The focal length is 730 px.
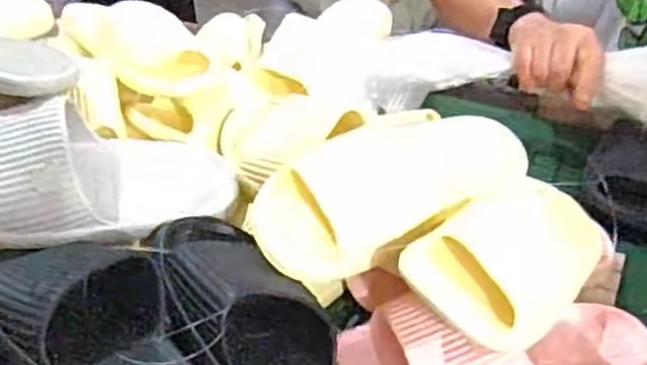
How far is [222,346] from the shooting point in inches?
18.52

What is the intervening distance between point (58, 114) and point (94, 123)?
101mm

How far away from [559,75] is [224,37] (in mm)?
371

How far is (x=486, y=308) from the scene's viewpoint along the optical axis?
1.694 feet

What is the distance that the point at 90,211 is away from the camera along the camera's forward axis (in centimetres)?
54.5

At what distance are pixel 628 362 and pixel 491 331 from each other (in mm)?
141

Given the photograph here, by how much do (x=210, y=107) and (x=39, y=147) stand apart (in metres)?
0.178

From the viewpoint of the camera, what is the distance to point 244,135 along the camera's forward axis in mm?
665

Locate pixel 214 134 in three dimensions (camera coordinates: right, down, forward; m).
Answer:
(-0.102, -0.044, 0.671)

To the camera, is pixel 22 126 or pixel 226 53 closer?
pixel 22 126

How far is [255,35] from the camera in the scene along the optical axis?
2.958 feet

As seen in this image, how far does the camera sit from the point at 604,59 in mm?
818

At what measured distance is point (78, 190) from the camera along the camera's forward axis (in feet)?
1.773

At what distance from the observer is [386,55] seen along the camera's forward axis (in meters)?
0.820

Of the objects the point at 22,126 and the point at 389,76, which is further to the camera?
the point at 389,76

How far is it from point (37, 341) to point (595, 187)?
1.845 feet

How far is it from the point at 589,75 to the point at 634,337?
0.995ft

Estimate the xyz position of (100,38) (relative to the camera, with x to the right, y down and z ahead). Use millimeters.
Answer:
(-220, -141, 710)

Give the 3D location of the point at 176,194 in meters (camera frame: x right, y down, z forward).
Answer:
(-0.127, 0.011, 0.616)

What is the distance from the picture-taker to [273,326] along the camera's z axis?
19.90 inches
